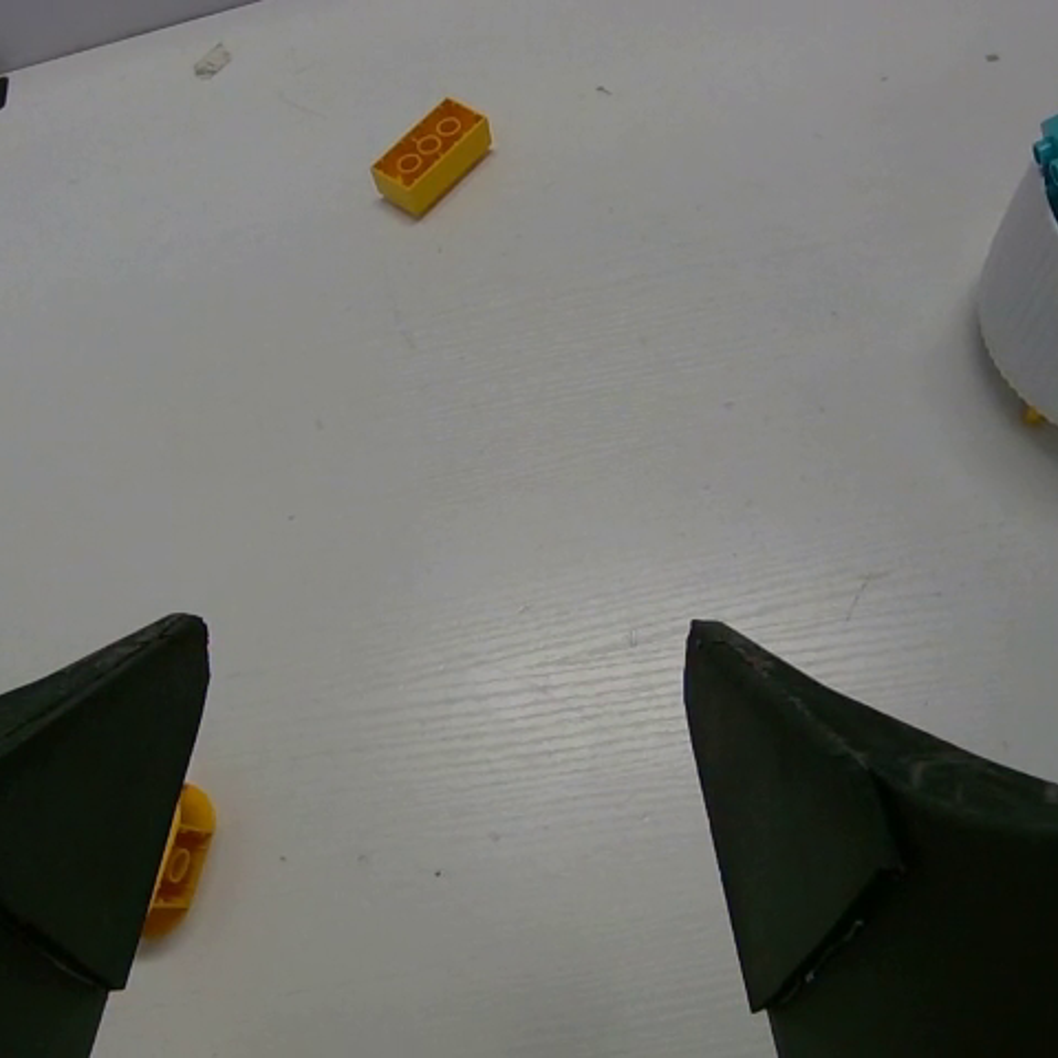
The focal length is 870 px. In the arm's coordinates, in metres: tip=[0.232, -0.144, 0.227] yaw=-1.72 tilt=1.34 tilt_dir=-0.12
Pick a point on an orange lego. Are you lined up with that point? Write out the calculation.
Orange lego: pixel (448, 144)
Where the gripper would land if it went straight down: (538, 817)
Error right in the picture ≈ -0.037 m
Error up in the picture ≈ 0.359 m
Picture right, in the arm's axes = (cos(yaw), sin(yaw)) = (cos(-1.72), sin(-1.72)) = (-0.149, -0.989)
Picture up, in the arm's axes = (-sin(yaw), cos(yaw)) = (0.989, -0.149)
Move = error right × picture right + error up × picture up = -0.037 × (-0.149, -0.989) + 0.359 × (0.989, -0.149) = (0.361, -0.017) m
Target = tip + move = (0.232, -0.144) + (0.361, -0.017) = (0.593, -0.161) m
Distance to move = √(0.361² + (-0.017)²) = 0.361 m
Lined up (within 0.02 m)? 0.361 ≥ 0.02, so no
